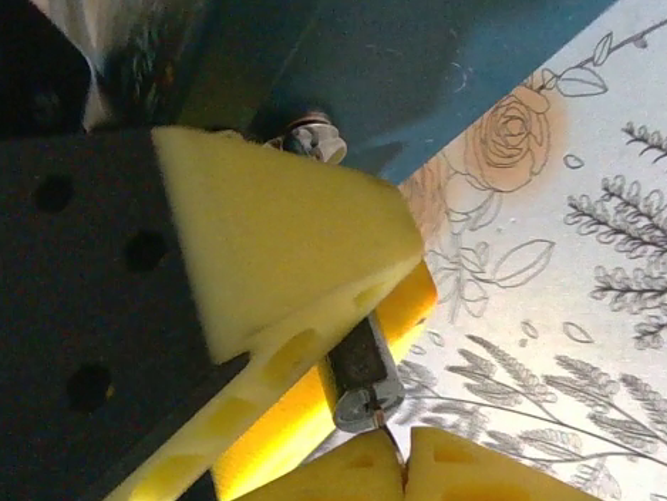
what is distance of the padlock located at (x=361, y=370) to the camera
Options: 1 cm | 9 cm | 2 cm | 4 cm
9 cm
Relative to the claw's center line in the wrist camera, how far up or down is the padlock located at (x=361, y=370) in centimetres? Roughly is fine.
2 cm up
